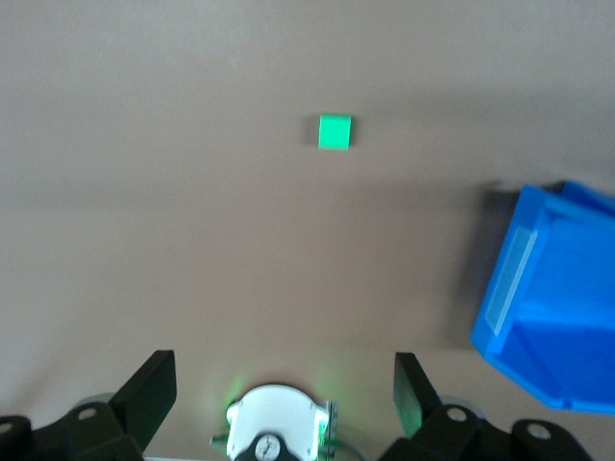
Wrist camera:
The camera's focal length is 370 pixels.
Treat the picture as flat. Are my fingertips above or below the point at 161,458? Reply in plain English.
The fingertips appear above the point at 161,458 in the picture.
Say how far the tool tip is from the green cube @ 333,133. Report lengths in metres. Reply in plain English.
The distance from the fingertips to the green cube @ 333,133 is 0.330 m.
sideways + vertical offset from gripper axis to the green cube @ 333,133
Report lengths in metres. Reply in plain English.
The alignment correction needed for the green cube @ 333,133 in the tool frame is 0.037 m right and 0.156 m up.
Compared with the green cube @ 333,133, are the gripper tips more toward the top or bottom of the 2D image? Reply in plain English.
The gripper tips are nearer the bottom of the 2D image than the green cube @ 333,133.
